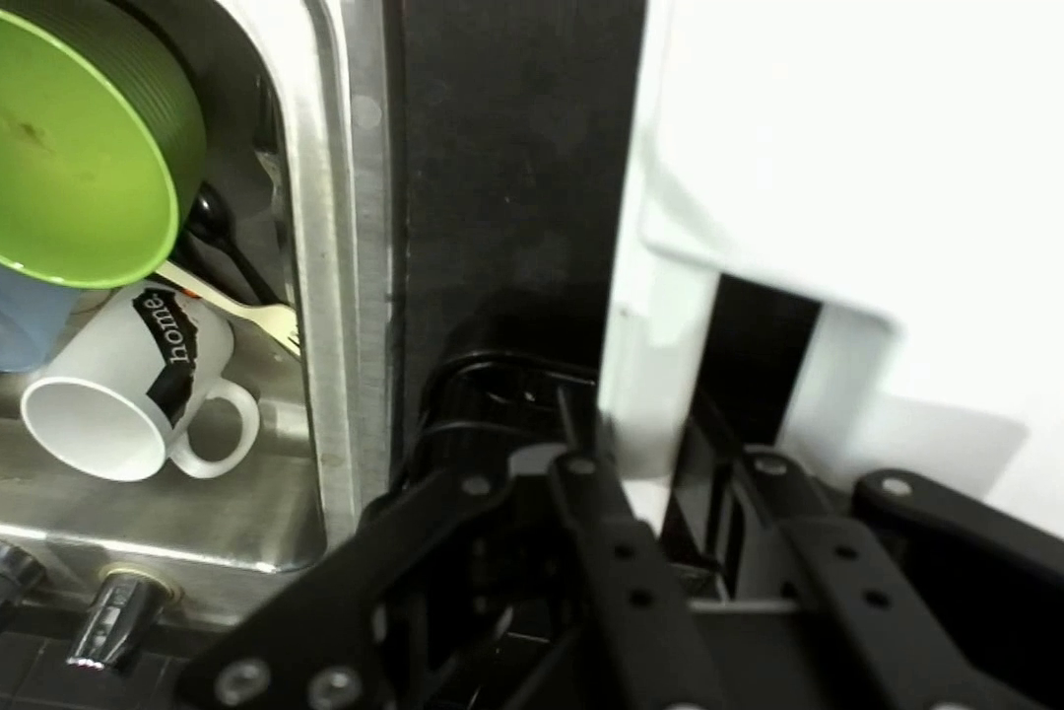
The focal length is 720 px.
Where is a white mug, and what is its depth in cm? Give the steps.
Location: (125, 384)
Opposite edges: (81, 330), (224, 473)
Size in the image = √((224 − 81)² + (473 − 330)²) = 202 px
True size ≈ 12.3 cm
Depth = focal length × true size / size in the image = 720 × 12.3 / 202 = 43.8 cm
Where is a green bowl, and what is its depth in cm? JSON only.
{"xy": [21, 147], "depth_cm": 36.3}
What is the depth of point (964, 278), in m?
0.116
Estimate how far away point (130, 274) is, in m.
0.368
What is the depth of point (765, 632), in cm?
9.0
